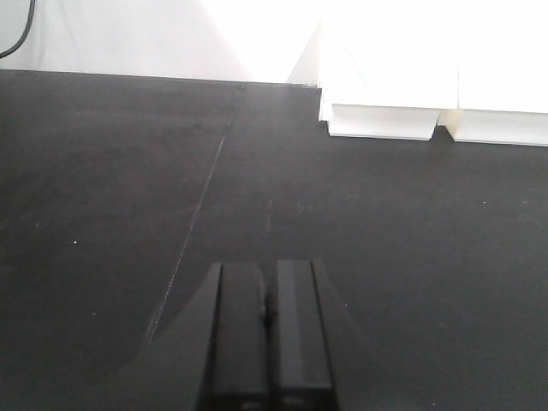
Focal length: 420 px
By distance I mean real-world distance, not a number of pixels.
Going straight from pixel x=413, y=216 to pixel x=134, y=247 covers 25.7 cm.
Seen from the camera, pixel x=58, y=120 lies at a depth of 57.7 cm.
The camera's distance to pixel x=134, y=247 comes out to 36.1 cm.
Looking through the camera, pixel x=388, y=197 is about 43.2 cm away.
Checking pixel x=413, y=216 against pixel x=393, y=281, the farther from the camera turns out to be pixel x=413, y=216.
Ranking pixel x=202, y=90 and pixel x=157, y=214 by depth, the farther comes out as pixel x=202, y=90.
